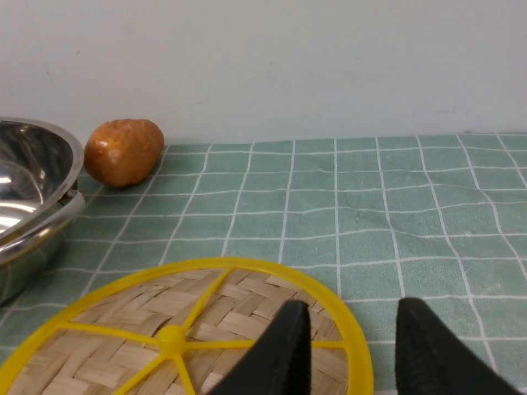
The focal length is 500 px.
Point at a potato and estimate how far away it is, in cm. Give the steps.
Pixel: (127, 140)
Endpoints: (124, 119), (124, 186)
Apparent size = 186 − 119 = 67 px
Real size ≈ 6.6 cm
Depth = focal length × real size / apparent size = 500 × 6.6 / 67 = 49.3 cm
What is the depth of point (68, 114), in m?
0.56
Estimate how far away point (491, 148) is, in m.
0.55
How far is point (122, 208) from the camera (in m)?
0.47
